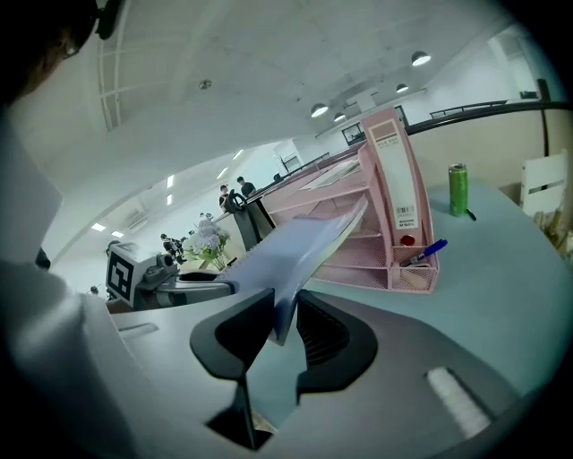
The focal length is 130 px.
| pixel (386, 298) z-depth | 0.2 m |
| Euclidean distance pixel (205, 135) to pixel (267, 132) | 1.8 m |
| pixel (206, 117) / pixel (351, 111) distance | 5.6 m |
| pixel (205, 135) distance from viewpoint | 2.3 m |
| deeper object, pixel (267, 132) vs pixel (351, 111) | Pixel (351, 111) |
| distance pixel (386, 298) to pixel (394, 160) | 0.3 m |
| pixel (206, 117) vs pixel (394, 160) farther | Pixel (206, 117) |
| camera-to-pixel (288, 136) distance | 4.3 m |
